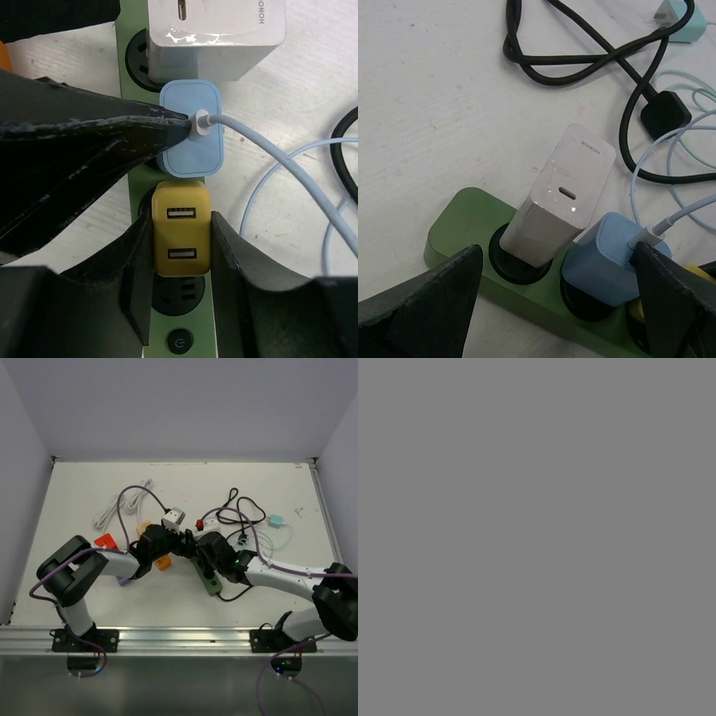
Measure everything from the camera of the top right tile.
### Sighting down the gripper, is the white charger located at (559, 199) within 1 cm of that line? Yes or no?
No

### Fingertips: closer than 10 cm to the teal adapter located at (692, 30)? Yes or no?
No

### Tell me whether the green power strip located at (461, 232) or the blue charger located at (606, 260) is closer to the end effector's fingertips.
The blue charger

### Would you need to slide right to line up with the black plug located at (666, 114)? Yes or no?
Yes

